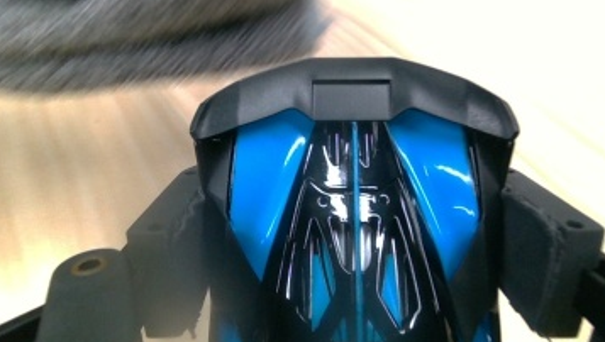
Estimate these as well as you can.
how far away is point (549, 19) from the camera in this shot Roughly 25.5cm
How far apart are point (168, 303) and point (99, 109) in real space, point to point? Roughly 23.9cm
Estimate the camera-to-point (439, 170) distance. Roughly 7.1cm
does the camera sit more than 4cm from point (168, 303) Yes
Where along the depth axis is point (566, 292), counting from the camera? Roughly 6.2cm
